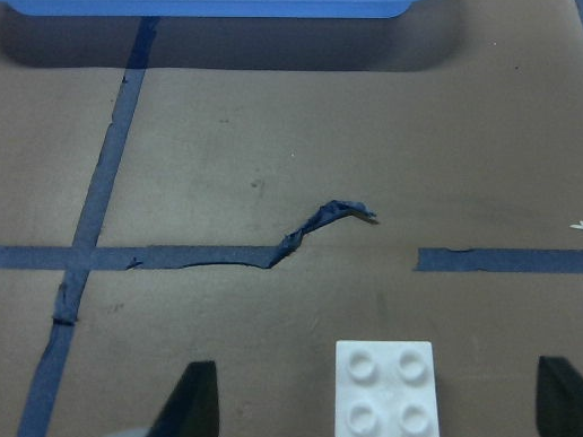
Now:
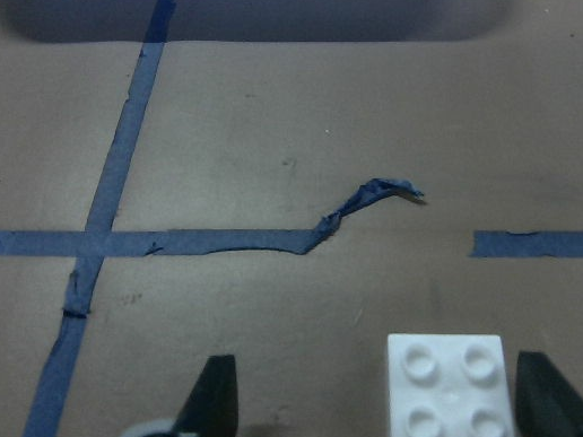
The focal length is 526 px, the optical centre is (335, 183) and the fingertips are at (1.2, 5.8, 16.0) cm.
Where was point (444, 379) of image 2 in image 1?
[382, 379]
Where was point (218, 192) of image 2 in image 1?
[193, 211]
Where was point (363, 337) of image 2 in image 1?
[318, 342]
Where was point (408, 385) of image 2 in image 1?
[351, 384]
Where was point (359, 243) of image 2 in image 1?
[318, 258]
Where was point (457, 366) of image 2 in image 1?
[393, 368]
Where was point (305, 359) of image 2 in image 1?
[267, 361]
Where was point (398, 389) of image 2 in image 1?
[343, 388]
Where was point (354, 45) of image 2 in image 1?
[319, 74]
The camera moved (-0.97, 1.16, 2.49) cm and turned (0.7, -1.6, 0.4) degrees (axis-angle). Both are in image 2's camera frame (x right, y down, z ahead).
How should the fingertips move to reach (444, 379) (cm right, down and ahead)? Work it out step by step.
Match in image 1: (382, 379)
Lens distortion: small
Corrected for the turn = (382, 379) rotated by (-0.7, 1.6, -0.4) degrees = (399, 387)
Disparity in x = 399 - 444 = -45 px
Pixels from centre = 399 - 335 = 64 px
Depth = (focal length · move right - pixels from centre · move ahead) / disparity = (526 · (-0.97) - 64 · 2.49) / (-45) = (-510.22 - 159.36) / (-45) = -669.58 / (-45) = 14.9 cm
Right of the camera = (x - centre x) · depth / focal length = (444 - 335) · 14.9 / 526 = 3.1 cm
Down from the camera = (y - centre y) · depth / focal length = (379 - 183) · 14.9 / 526 = 5.6 cm
From the fingertips = (right, down, depth) - fingertips = (3.1, 5.6, 14.9) - (1.2, 5.8, 16.0) = (1.9, -0.2, -1.1) cm
If I closed now, would that point be between the fingertips? yes
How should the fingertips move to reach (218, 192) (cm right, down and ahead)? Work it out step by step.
Match in image 1: (193, 211)
Lens distortion: small
Corrected for the turn = (193, 211) rotated by (-0.7, 1.6, -0.4) degrees = (209, 218)
Disparity in y = 218 - 192 = 26 px
Pixels from centre = 218 - 183 = 35 px
Depth = (focal length · move down - pixels from centre · move ahead) / disparity = (526 · 1.16 - 35 · 2.49) / 26 = (610.16 - 87.15) / 26 = 523.01 / 26 = 20.1 cm
Right of the camera = (x - centre x) · depth / focal length = (218 - 335) · 20.1 / 526 = -4.5 cm
Down from the camera = (y - centre y) · depth / focal length = (192 - 183) · 20.1 / 526 = 0.3 cm
From the fingertips = (right, down, depth) - fingertips = (-4.5, 0.3, 20.1) - (1.2, 5.8, 16.0) = (-5.7, -5.5, 4.1) cm
If I closed now, would that point be between the fingertips? no
